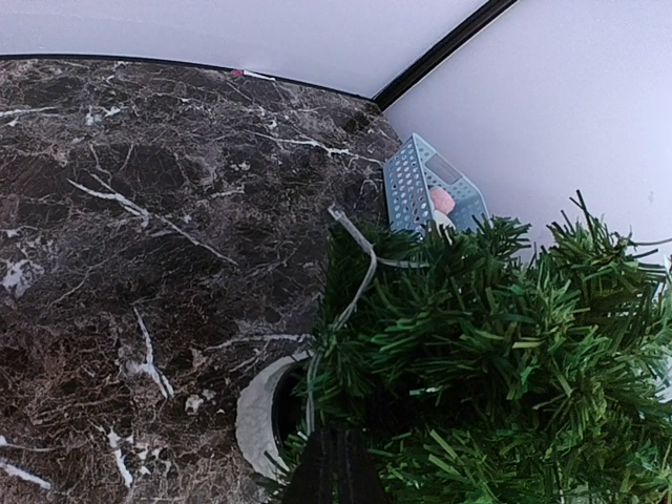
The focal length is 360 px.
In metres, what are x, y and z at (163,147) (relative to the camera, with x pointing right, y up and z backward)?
(-0.163, 0.105, -0.324)

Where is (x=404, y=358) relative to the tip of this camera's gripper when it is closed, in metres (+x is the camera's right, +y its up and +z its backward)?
(0.024, 0.018, -0.027)

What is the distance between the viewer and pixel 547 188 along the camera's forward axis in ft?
2.079

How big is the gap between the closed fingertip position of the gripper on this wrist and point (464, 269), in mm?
71

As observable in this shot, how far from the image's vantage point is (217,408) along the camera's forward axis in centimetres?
24.7

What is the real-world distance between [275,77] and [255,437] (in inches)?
21.70

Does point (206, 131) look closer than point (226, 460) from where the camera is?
No

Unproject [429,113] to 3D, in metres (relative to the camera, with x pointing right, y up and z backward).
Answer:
(0.236, 0.320, -0.763)

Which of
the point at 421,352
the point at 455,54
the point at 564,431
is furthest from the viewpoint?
the point at 455,54

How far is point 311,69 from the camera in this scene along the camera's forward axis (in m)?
0.598

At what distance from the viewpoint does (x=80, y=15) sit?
0.883 feet

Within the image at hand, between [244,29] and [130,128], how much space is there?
9.57 inches

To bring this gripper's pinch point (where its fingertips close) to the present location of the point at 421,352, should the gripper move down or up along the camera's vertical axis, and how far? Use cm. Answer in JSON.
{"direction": "up", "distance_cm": 2.0}

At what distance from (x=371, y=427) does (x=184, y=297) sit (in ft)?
0.653

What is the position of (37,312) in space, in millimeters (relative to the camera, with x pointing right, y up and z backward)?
(-197, -40, -188)

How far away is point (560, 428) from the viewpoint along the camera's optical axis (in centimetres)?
7.9

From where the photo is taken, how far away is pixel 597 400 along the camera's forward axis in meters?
0.072

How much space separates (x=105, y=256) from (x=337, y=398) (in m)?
0.214

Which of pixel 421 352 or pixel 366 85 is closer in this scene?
pixel 421 352

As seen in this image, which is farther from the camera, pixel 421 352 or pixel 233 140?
pixel 233 140

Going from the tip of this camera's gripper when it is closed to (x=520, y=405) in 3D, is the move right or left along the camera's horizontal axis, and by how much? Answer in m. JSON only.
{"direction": "right", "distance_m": 0.055}

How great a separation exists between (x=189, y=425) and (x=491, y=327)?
223 mm

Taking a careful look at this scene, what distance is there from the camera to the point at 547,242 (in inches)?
25.78

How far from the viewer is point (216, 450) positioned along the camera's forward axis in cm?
22.9

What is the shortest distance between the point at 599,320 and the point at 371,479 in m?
0.088

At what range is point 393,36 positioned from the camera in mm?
600

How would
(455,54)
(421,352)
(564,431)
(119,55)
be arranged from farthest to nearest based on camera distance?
1. (455,54)
2. (119,55)
3. (421,352)
4. (564,431)
